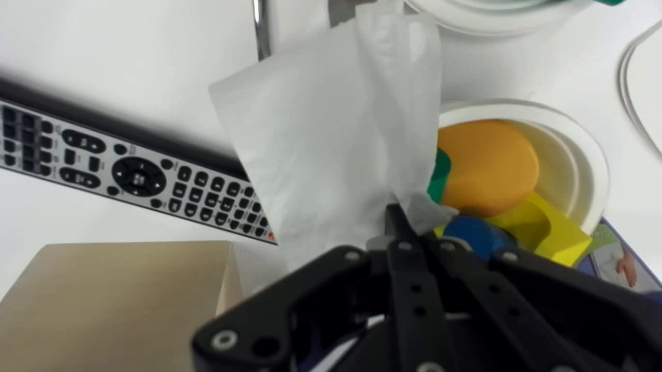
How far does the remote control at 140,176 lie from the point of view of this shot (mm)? The remote control at 140,176 sits about 215 mm away.
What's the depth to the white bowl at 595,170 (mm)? Around 199 mm.
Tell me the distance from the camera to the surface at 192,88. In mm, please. I'd say 206 mm.
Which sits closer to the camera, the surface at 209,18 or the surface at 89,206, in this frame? Going with the surface at 209,18.
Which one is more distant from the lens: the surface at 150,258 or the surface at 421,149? I'd go with the surface at 150,258.
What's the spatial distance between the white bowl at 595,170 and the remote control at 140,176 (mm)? About 247 mm, straight-line.
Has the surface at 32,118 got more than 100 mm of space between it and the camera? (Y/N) Y
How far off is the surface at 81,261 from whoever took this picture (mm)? Around 264 mm.
